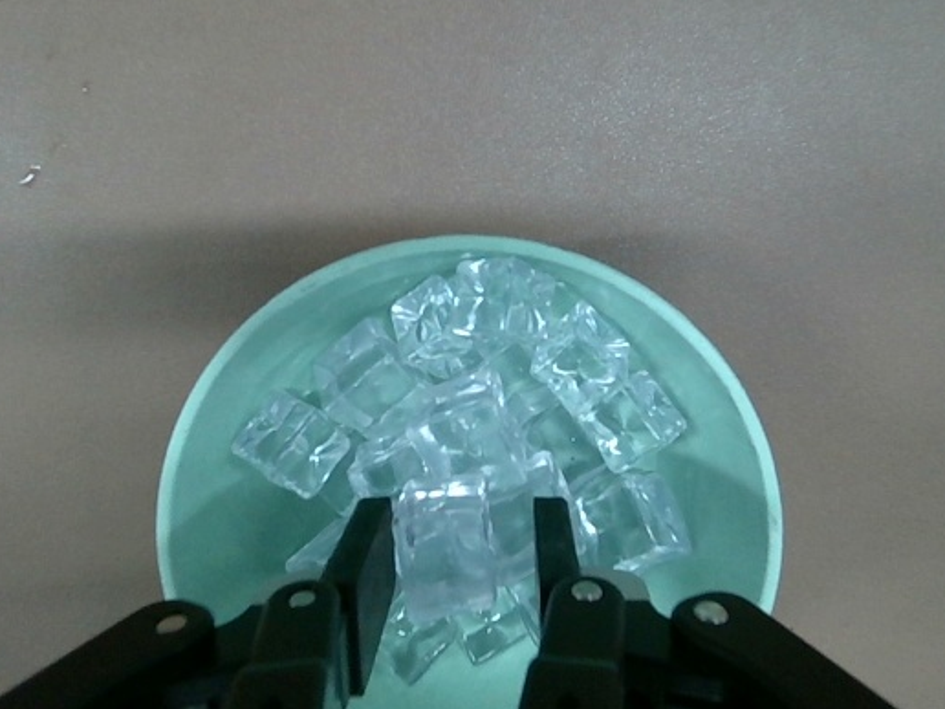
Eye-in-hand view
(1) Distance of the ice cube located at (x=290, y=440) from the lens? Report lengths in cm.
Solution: Around 17.0 centimeters
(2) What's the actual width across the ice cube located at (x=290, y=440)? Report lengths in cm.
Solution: Around 2.2 centimeters
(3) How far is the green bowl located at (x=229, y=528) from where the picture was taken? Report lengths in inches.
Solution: Around 6.6 inches
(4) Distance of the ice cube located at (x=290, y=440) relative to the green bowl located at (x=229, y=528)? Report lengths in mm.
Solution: Around 25 millimeters
